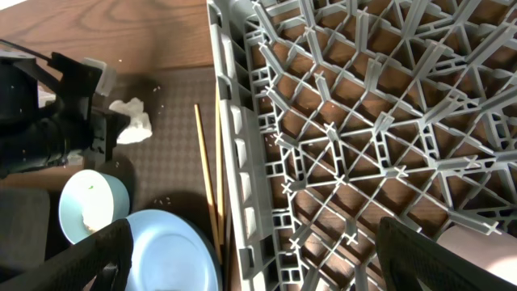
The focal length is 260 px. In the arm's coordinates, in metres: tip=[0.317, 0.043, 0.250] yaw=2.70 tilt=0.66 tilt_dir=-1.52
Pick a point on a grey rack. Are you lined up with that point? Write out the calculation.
Grey rack: at (250, 24)
Spot straight below the gripper: (325, 200)
Error right in the picture ≈ -0.098 m
Error up in the picture ≈ 0.249 m
Picture right, in the arm's axes = (cos(yaw), sin(yaw)) = (cos(2.70), sin(2.70)) = (-0.904, 0.427)
Picture up, in the arm's axes = (-sin(yaw), cos(yaw)) = (-0.427, -0.904)
Move = error right × picture right + error up × picture up = -0.098 × (-0.904, 0.427) + 0.249 × (-0.427, -0.904) = (-0.018, -0.267) m
Target = tip + move = (0.317, 0.043) + (-0.018, -0.267) = (0.299, -0.224) m
Length of the move = √((-0.018)² + (-0.267)²) = 0.268 m
Lined up (within 0.02 m)? 0.268 ≥ 0.02, so no
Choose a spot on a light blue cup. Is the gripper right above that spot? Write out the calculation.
Light blue cup: at (89, 181)
Spot straight below the gripper: (325, 200)
Error right in the picture ≈ -0.375 m
Error up in the picture ≈ 0.019 m
Picture right, in the arm's axes = (cos(yaw), sin(yaw)) = (cos(2.70), sin(2.70)) = (-0.904, 0.427)
Picture up, in the arm's axes = (-sin(yaw), cos(yaw)) = (-0.427, -0.904)
Move = error right × picture right + error up × picture up = -0.375 × (-0.904, 0.427) + 0.019 × (-0.427, -0.904) = (0.331, -0.177) m
Target = tip + move = (0.317, 0.043) + (0.331, -0.177) = (0.648, -0.134) m
Length of the move = √(0.331² + (-0.177)²) = 0.375 m
Lined up (within 0.02 m)? 0.375 ≥ 0.02, so no
